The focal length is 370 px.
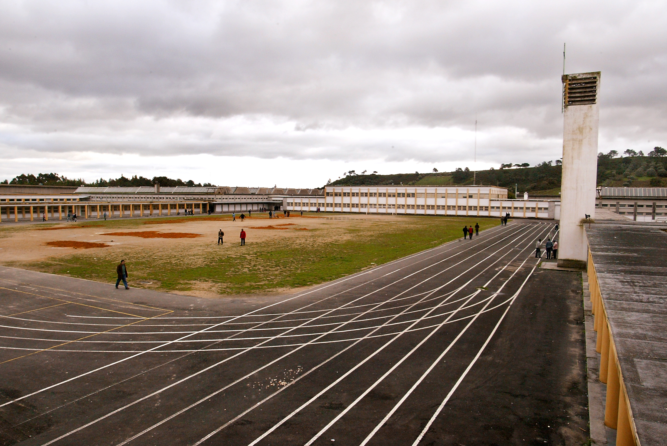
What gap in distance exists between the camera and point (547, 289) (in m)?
20.2

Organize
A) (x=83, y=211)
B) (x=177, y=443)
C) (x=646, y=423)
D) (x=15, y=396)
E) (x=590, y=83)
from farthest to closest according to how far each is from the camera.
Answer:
(x=83, y=211), (x=590, y=83), (x=15, y=396), (x=177, y=443), (x=646, y=423)

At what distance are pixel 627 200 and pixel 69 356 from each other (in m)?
60.2

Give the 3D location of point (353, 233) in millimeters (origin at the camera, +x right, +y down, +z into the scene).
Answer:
(2601, 1414, 47188)

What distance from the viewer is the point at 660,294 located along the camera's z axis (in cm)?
873

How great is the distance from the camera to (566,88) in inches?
966

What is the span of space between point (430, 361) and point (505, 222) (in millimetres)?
55017

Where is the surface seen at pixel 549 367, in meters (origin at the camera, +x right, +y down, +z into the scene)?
(6.53, 4.38, 11.09)

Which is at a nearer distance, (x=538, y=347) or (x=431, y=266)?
(x=538, y=347)

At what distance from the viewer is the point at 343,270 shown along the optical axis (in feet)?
81.5

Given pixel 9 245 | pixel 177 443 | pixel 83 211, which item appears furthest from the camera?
pixel 83 211

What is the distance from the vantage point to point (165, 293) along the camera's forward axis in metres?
19.0

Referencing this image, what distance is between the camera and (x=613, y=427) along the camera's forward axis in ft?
26.4

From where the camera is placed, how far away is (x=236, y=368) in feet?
35.7

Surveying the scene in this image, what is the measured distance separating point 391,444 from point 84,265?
25.6m

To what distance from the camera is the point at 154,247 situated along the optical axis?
112ft

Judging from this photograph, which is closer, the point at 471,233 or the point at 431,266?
the point at 431,266

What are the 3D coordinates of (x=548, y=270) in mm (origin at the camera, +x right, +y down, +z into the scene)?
(14973, 3289, 25469)

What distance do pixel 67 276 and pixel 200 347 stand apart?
15.5 m

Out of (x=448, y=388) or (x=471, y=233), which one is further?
(x=471, y=233)

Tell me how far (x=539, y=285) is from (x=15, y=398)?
2316cm

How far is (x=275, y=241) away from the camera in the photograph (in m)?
38.6

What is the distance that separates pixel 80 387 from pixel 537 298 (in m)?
19.1
